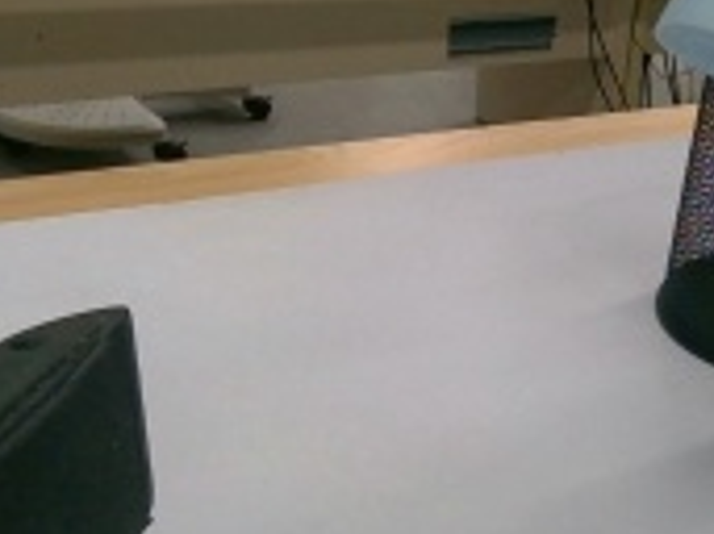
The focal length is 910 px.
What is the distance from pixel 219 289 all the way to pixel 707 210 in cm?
17.7

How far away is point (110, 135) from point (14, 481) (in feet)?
6.33

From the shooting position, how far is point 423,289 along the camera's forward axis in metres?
0.34

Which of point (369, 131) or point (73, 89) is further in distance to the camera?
point (369, 131)

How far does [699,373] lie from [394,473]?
0.372 ft

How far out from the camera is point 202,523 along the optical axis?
0.24 m

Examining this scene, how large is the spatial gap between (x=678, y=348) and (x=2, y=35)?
1248mm

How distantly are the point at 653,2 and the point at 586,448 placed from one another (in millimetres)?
1523

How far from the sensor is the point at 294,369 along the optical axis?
299 millimetres

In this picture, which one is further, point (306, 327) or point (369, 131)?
point (369, 131)

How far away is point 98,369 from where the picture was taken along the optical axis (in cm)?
8.6

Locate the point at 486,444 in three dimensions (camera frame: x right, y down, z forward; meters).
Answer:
(0.039, 0.052, 0.263)

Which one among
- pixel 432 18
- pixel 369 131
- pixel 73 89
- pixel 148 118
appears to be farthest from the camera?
pixel 369 131

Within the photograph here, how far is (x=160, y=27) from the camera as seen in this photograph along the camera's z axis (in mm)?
1413

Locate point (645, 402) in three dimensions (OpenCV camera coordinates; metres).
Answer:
(0.092, 0.043, 0.279)

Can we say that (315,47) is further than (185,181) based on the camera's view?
Yes

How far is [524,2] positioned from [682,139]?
1.15 metres

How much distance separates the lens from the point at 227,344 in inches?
12.30

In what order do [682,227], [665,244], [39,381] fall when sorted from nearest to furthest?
[39,381] < [682,227] < [665,244]

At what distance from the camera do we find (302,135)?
2156 millimetres

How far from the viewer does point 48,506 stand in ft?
0.25

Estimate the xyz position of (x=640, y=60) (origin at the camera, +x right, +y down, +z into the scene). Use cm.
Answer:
(53.7, -39.1, 166.3)

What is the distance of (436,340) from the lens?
313 millimetres
